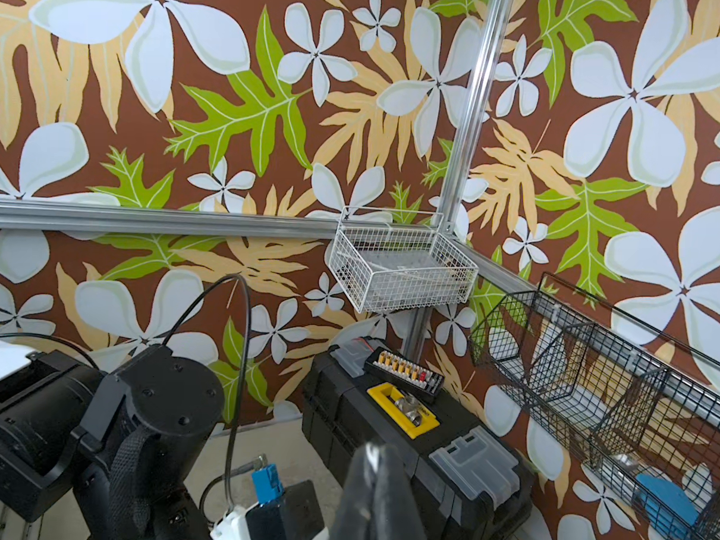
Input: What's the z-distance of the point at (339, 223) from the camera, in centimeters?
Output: About 78.8 cm
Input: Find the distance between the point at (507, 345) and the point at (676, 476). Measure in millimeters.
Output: About 306 mm
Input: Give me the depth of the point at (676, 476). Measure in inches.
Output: About 21.8 in
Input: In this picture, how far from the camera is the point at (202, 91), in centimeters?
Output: About 59.1 cm
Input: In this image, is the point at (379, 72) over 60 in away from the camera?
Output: No
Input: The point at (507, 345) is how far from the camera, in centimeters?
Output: About 79.4 cm
